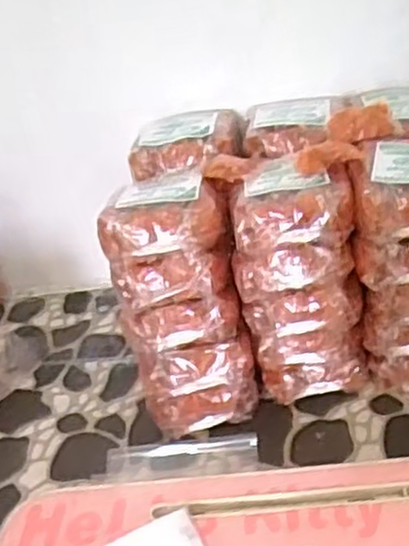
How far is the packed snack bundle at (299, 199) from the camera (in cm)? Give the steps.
Opposite edges: (231, 205), (353, 205)
Actual span ~ 13.5 cm
Apparent span = 353 - 231 = 122 px
Focal length ~ 710 px
Depth = focal length * actual span / apparent span = 710 * 13.5 / 122 = 78.6 cm
